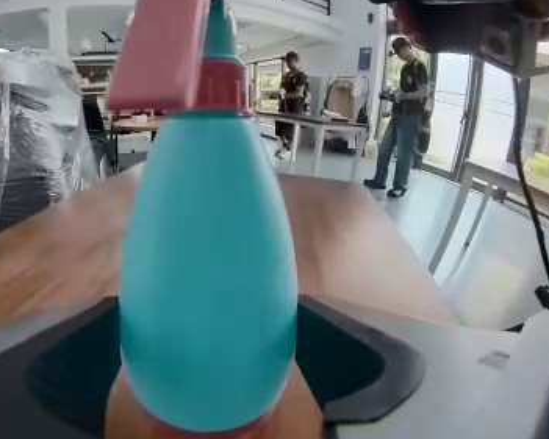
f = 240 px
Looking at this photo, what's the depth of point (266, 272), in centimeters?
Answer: Maybe 6.9 centimeters.
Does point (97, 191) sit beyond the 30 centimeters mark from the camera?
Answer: yes
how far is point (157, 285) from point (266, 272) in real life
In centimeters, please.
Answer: 3.1 centimeters or so.
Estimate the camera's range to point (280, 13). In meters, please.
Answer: I'd say 3.225 meters.
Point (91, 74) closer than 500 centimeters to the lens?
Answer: yes
